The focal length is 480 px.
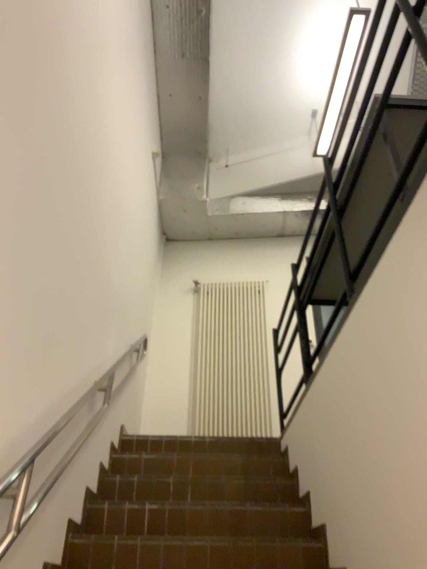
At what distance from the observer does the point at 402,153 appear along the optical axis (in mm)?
2113

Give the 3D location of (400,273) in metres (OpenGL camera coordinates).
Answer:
(0.58, 0.02, -1.49)

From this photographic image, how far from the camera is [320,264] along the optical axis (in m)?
2.76

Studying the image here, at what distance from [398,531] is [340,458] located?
606mm

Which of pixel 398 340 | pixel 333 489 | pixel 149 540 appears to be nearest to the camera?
pixel 398 340

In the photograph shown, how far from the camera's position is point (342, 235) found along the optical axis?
8.73ft

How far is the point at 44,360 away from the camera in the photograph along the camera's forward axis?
1758 mm

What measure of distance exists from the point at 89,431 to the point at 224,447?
1.37 meters

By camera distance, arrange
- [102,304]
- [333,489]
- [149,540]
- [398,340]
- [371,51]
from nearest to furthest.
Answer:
[398,340] < [371,51] < [333,489] < [149,540] < [102,304]

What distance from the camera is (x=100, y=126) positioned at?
253 centimetres

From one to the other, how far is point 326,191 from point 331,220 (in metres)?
0.16

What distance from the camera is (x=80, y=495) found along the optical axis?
2.36 m

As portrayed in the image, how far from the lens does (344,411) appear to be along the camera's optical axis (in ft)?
6.57

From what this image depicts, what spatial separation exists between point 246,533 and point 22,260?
5.73 ft

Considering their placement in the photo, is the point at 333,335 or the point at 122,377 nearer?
the point at 333,335

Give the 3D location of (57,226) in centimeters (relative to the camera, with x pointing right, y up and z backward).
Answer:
(-60, 20, -188)

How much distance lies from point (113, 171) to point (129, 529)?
1971 mm

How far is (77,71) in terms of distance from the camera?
2.07 metres

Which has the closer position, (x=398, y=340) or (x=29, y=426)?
(x=398, y=340)

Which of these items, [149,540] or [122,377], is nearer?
[149,540]

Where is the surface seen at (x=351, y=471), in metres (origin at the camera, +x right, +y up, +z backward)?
(0.53, -0.74, -1.85)

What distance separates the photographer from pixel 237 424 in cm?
462

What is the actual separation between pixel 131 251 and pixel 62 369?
5.97 ft
